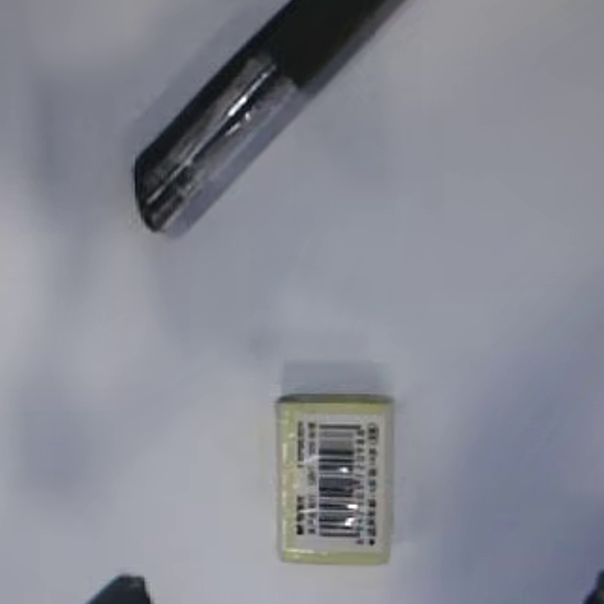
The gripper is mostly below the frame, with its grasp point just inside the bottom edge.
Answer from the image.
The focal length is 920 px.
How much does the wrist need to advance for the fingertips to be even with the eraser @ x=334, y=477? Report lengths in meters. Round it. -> 0.05 meters
